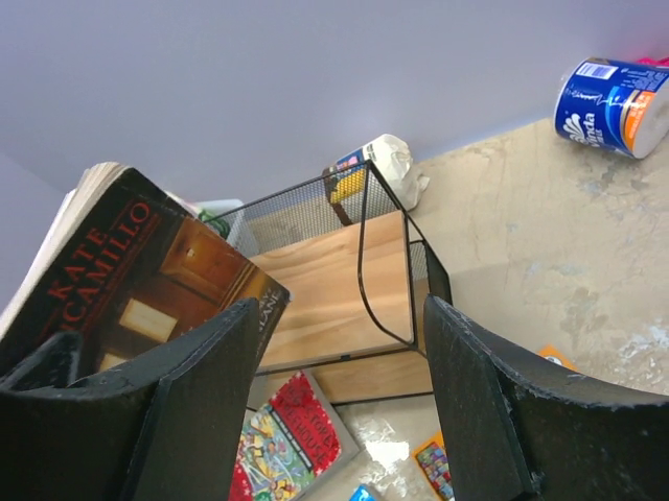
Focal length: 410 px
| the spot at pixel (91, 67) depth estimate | 0.59 m. |
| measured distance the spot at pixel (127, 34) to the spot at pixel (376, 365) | 0.55 m. |
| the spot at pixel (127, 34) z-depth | 0.54 m. |
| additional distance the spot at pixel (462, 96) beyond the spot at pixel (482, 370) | 0.52 m. |
